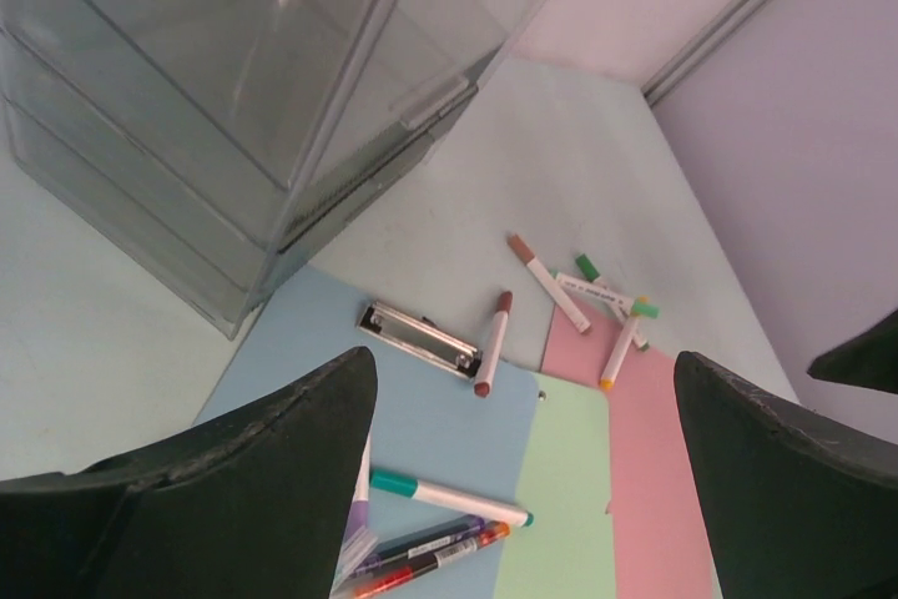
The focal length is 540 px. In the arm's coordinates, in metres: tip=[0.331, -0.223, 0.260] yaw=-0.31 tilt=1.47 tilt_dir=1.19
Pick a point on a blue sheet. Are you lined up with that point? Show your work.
Blue sheet: at (449, 437)
Going straight down, the gripper lands at: (294, 515)
Gap right in the image: about 0.096 m
Gap up in the image: about 0.064 m
Image right, in the arm's axes = (cos(yaw), sin(yaw)) = (cos(-0.31), sin(-0.31)) = (0.952, -0.305)
Image up, in the arm's axes = (-sin(yaw), cos(yaw)) = (0.305, 0.952)
Move = gap right * image right + gap up * image up = 0.096 * (0.952, -0.305) + 0.064 * (0.305, 0.952) = (0.111, 0.032) m
Target = tip + move = (0.331, -0.223) + (0.111, 0.032) = (0.442, -0.191) m
Distance to move = sqrt(0.111^2 + 0.032^2) = 0.116 m
Lined up (within 0.02 m)? 0.116 >= 0.02, so no
